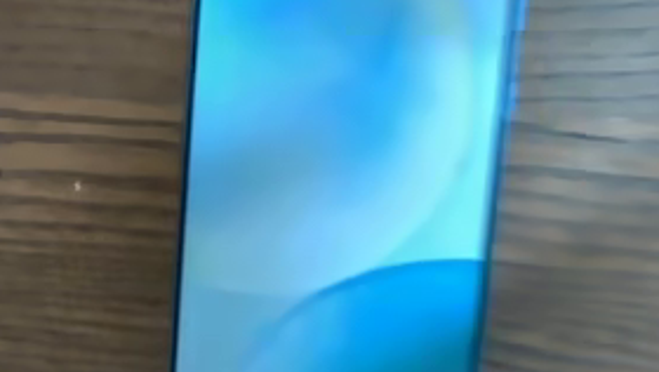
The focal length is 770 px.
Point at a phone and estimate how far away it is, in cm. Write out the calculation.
Location: (351, 137)
Edge pixels: (190, 130), (502, 153)
Apparent size = √((502 − 190)² + (153 − 130)²) = 313 px
Physical size ≈ 7.4 cm
Depth = focal length × physical size / apparent size = 770 × 7.4 / 313 = 18.2 cm
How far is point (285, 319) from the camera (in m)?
0.184
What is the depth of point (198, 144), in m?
0.182
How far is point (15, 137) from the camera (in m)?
0.194
